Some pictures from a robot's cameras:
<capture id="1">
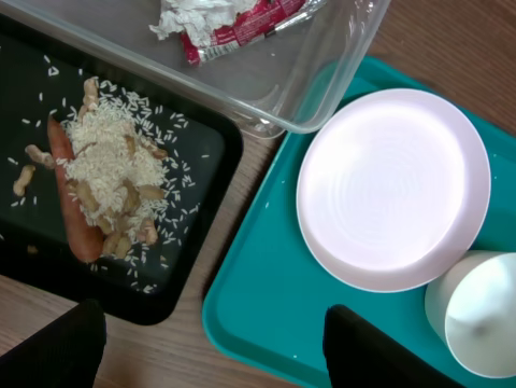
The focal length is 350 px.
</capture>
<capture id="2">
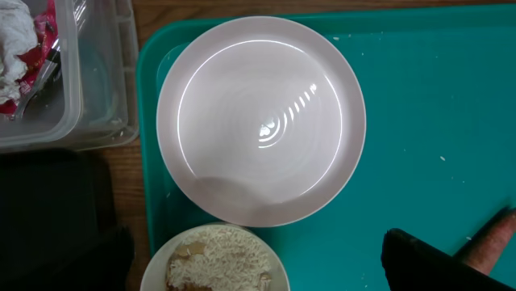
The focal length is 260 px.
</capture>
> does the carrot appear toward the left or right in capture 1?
Left.
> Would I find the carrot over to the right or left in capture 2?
Right.
